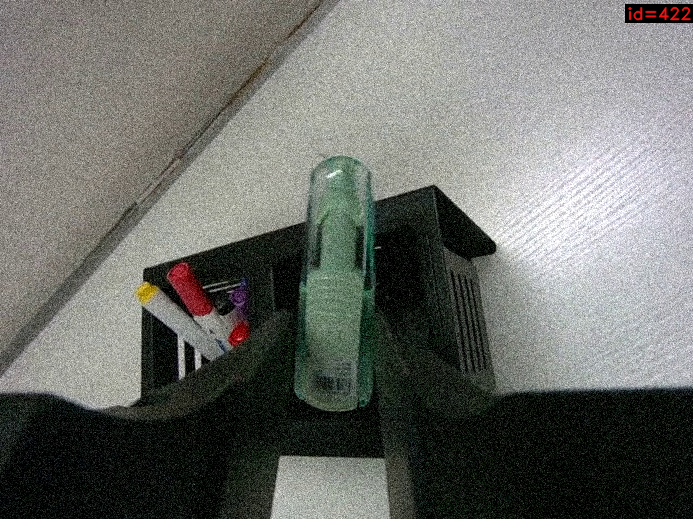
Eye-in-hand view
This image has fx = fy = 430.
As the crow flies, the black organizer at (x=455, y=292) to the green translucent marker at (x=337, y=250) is 67 mm.
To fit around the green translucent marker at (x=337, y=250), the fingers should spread 24 mm.
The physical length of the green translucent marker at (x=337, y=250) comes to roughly 85 mm.
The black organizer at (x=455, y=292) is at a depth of 182 mm.
